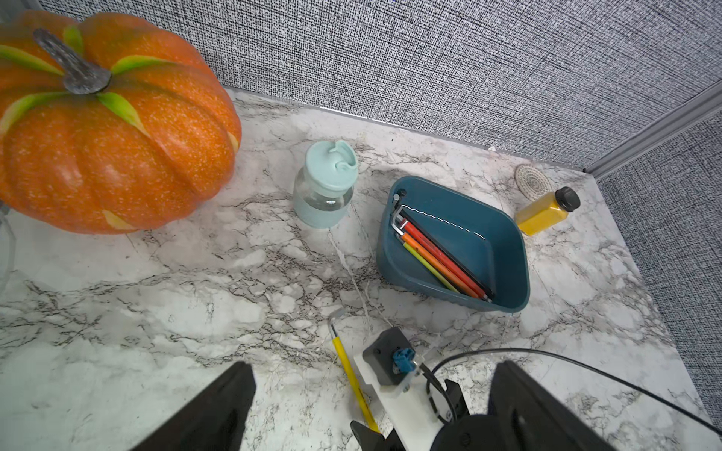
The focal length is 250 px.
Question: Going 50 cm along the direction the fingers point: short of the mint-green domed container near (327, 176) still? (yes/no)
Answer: no

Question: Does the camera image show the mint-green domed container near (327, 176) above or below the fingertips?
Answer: above

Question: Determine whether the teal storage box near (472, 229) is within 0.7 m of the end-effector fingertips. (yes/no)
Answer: yes

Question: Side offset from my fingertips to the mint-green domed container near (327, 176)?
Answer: left 4.8 cm

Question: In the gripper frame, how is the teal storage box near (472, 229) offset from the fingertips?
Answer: right 19.1 cm / down 12.2 cm / forward 35.4 cm

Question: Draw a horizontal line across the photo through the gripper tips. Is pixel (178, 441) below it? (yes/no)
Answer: yes

